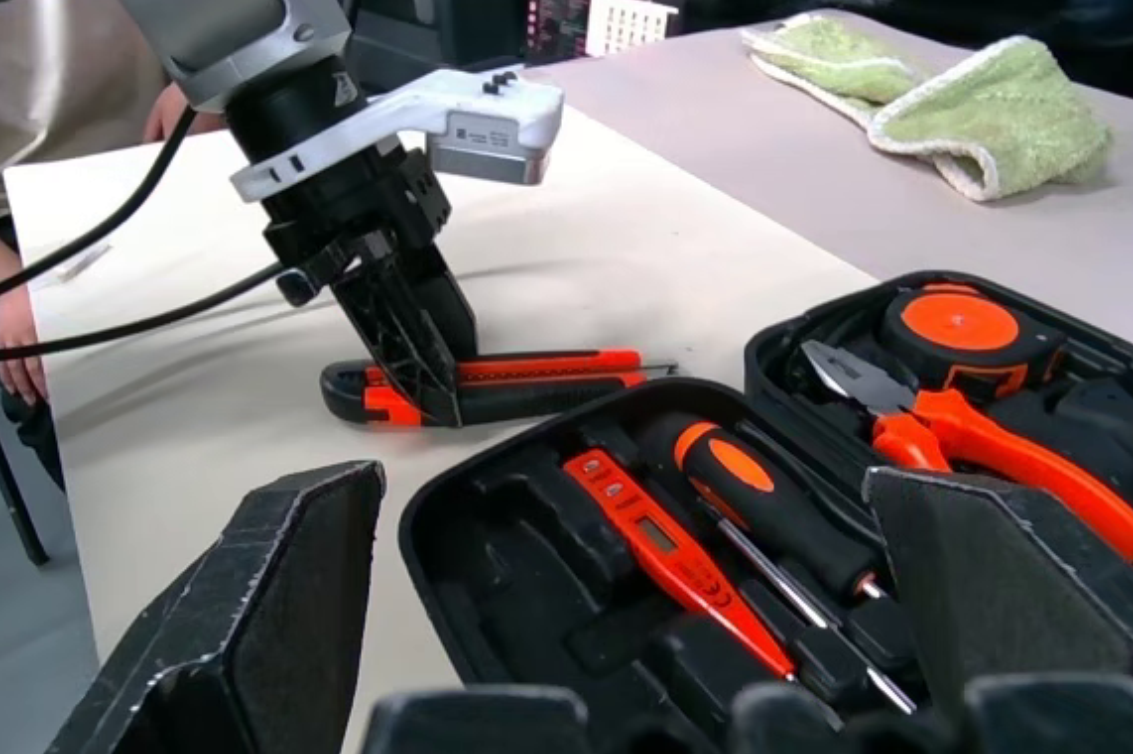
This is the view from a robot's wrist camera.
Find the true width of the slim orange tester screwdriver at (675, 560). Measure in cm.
1.8 centimetres
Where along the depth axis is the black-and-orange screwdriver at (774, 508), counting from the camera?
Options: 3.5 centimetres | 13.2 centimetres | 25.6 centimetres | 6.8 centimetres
25.6 centimetres
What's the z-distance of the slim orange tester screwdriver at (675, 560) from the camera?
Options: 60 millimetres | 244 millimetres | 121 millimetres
244 millimetres
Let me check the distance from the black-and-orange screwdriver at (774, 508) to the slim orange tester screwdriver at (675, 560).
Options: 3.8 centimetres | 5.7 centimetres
3.8 centimetres
